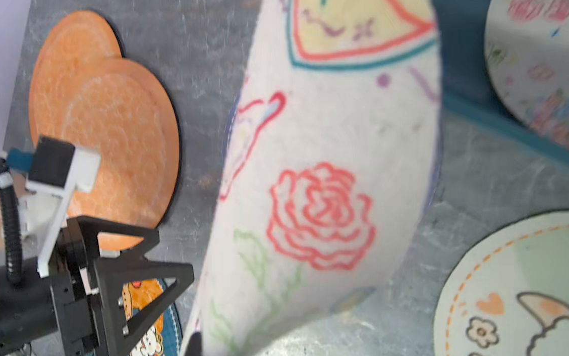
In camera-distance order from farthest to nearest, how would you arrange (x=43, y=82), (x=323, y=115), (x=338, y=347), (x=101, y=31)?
(x=43, y=82) > (x=101, y=31) > (x=338, y=347) > (x=323, y=115)

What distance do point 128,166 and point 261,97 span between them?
13.24 inches

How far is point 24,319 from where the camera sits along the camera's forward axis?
19.3 cm

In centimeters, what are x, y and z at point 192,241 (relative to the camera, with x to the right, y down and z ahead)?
(-9.5, 6.0, 33.6)

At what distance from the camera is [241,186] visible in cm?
7.6

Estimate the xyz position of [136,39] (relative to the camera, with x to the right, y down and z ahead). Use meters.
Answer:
(-0.171, -0.150, 0.360)

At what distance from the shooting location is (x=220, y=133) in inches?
12.76

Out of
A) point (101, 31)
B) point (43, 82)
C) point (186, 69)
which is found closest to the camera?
point (186, 69)

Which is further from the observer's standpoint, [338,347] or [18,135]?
[18,135]

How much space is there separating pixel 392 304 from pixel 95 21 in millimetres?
423

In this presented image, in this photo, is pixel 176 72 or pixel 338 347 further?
pixel 176 72

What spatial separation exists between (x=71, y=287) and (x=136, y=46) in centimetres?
26.4

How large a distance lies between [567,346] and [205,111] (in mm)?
298

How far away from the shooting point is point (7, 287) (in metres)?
0.20

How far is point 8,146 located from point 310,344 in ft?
1.72

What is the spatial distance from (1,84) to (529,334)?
2.260ft

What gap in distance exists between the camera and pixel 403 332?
0.28 meters

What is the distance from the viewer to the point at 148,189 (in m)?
0.35

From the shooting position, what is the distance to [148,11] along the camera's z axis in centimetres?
35.4

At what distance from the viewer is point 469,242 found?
26.3 cm

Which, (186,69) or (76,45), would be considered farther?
(76,45)

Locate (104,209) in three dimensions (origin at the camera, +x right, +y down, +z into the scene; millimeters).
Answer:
(-217, 36, 372)

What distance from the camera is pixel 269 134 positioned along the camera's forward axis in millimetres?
70
